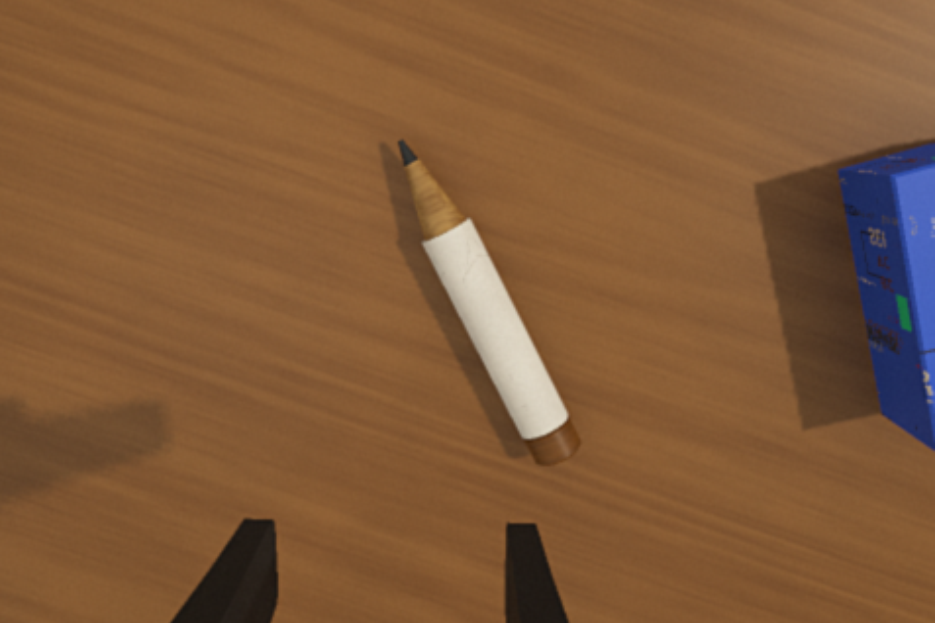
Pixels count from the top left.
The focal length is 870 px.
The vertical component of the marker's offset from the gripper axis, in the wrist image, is 1.3 centimetres up.
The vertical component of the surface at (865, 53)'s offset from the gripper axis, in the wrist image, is 8.4 centimetres up.
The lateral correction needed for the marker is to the right.
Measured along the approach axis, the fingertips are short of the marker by 11.0 centimetres.
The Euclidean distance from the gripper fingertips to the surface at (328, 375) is 12.8 centimetres.
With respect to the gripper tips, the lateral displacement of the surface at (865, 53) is 11.9 centimetres to the right.
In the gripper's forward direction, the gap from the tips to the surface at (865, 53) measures 12.4 centimetres.
